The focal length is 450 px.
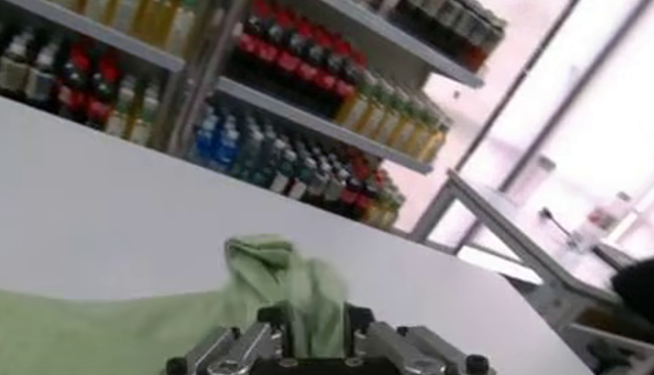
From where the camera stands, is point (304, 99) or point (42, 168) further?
point (304, 99)

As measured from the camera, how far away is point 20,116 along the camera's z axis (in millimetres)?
447

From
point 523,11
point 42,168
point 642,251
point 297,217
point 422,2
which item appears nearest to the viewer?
point 42,168

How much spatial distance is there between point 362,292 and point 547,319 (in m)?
0.84

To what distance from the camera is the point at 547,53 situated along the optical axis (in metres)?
2.27

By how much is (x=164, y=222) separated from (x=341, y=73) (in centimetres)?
110.1

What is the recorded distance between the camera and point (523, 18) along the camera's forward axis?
2091mm

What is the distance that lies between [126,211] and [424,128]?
4.393 ft

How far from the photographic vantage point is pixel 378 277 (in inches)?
23.58

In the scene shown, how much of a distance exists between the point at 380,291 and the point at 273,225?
0.511ft

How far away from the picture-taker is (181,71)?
4.098ft

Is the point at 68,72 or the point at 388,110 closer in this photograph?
the point at 68,72

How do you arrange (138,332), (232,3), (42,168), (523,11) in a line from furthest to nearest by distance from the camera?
(523,11) > (232,3) > (42,168) > (138,332)

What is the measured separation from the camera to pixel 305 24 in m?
1.45

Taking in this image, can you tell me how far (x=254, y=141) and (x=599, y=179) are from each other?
2.30m

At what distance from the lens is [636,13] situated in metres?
2.30

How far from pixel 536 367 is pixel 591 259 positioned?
36.50 inches

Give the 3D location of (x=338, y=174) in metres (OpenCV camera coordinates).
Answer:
(0.038, -0.044, 1.600)

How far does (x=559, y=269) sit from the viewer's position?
1162 millimetres

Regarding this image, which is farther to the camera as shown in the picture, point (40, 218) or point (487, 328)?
point (487, 328)

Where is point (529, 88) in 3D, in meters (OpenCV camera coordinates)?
(0.995, -0.486, 2.346)

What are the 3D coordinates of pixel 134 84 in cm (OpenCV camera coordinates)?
(-57.5, -30.6, 131.6)

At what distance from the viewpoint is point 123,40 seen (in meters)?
1.15
